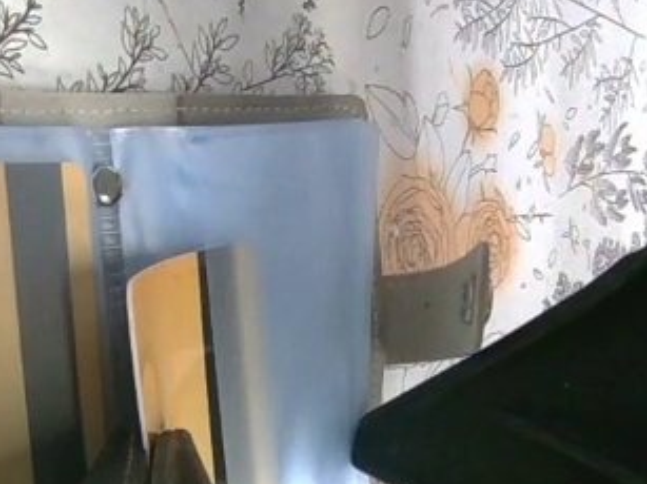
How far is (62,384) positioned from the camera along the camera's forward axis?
0.140m

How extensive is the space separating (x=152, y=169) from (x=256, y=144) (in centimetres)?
2.7

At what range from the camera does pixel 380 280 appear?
217mm

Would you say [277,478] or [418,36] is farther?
[418,36]

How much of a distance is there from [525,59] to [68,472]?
0.204m

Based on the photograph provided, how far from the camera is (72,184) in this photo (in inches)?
5.60

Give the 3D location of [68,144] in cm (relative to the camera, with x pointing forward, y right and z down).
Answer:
(14.4, -4.1, -1.6)

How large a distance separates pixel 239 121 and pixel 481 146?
10.6 cm

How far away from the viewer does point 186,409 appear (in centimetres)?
15.8

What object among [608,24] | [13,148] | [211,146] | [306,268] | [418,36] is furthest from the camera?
[608,24]

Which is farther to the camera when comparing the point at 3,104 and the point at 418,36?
the point at 418,36

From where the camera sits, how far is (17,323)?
0.432ft

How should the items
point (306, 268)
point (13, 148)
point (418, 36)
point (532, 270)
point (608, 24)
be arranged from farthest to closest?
point (608, 24)
point (532, 270)
point (418, 36)
point (306, 268)
point (13, 148)

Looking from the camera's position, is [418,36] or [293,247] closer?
[293,247]

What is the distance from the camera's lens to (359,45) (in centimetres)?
22.1

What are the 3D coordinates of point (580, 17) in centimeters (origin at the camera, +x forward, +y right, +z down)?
(33.2, 8.3, -7.4)

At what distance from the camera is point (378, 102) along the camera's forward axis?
0.742ft

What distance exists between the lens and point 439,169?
25.0 cm

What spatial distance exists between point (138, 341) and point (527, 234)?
179 millimetres

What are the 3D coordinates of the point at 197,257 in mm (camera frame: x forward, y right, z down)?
(163, -23, 3)

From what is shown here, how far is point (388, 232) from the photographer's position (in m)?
0.229

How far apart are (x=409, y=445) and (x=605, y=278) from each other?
2.16 inches
